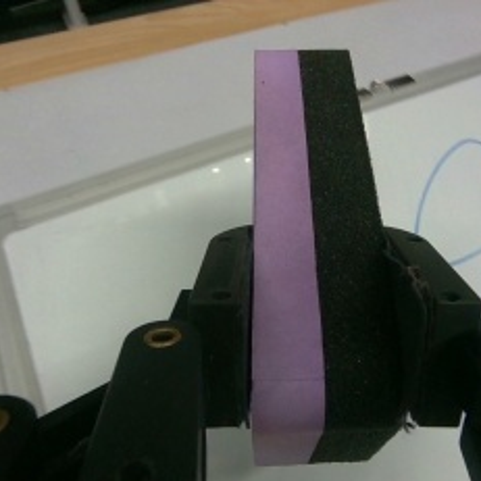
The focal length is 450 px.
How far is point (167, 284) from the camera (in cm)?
18.9
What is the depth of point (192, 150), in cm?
23.6
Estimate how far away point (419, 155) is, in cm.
24.3
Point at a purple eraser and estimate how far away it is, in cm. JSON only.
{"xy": [286, 317], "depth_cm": 8.2}
